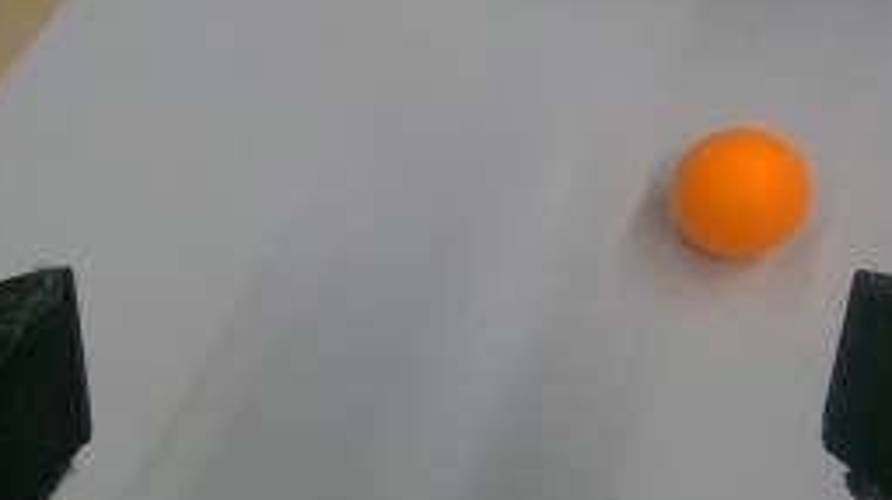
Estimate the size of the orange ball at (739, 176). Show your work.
Physical span: about 3.8 cm
Edge pixels: (739, 131), (739, 256)
Apparent span = 256 - 131 = 125 px
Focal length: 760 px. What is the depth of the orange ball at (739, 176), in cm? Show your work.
Distance from the camera = focal length * physical span / apparent span = 760 * 3.8 / 125 = 23.1 cm
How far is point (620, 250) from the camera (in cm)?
26.1
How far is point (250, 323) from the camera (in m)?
0.28
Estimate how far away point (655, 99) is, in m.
0.29
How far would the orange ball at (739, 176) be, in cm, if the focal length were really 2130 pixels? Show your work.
Distance from the camera = focal length * physical span / apparent span = 2130 * 3.8 / 125 = 64.8 cm
